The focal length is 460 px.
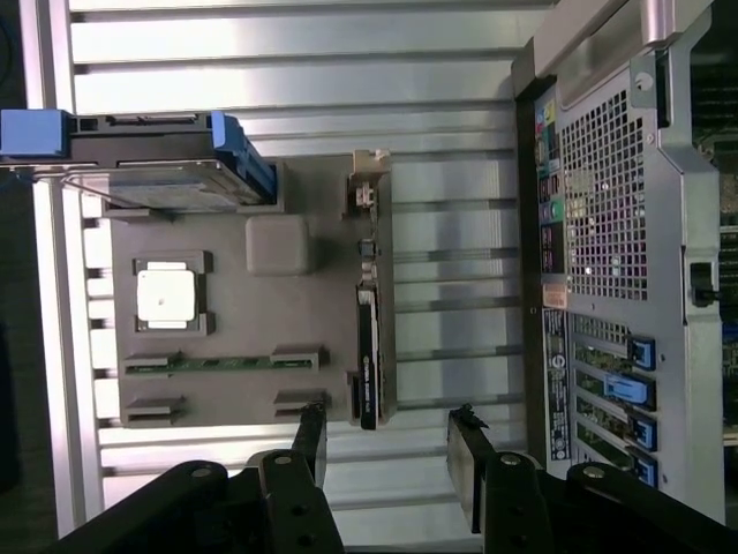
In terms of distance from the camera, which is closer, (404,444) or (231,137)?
(231,137)

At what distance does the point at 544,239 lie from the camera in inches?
13.39

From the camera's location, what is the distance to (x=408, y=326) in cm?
36.8

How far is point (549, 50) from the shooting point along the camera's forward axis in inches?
11.30

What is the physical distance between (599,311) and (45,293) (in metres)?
0.404

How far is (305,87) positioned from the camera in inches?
14.11

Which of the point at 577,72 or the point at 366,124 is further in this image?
the point at 366,124

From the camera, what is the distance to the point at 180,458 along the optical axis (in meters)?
0.366

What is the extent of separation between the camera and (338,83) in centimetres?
35.9

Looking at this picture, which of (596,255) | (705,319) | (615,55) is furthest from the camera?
(596,255)

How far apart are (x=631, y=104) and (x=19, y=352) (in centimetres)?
148.5

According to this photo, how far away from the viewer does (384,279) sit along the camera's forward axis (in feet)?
1.181

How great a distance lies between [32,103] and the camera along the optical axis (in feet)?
1.156

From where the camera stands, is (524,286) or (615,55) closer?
(615,55)

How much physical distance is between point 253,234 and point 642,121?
0.648ft

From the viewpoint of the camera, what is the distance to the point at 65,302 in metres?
0.358

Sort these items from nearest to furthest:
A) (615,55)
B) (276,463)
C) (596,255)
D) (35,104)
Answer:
(276,463), (615,55), (596,255), (35,104)

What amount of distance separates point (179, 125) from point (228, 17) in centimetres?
20.6

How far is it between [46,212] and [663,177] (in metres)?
0.417

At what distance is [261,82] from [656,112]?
0.276 metres

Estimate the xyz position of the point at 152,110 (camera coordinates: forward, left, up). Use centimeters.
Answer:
(35.7, 17.1, 13.6)

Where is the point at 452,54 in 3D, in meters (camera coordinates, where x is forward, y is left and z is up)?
(0.360, -0.068, 0.182)

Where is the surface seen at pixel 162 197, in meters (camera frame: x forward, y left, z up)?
(0.283, 0.129, 0.053)
